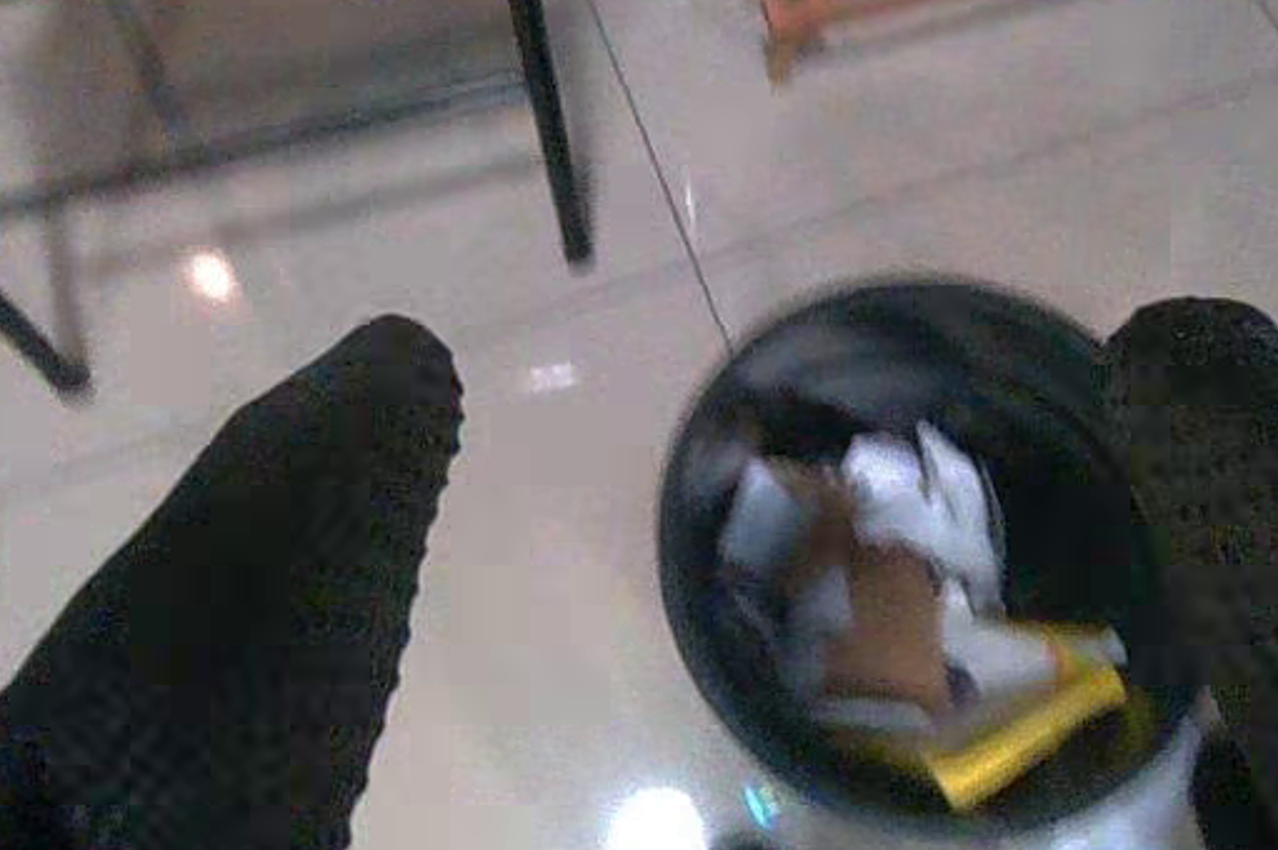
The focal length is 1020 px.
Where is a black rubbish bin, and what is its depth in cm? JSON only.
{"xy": [1004, 373], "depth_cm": 54.0}
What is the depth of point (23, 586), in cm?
68.4
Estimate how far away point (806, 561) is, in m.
0.584
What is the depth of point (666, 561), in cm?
43.6
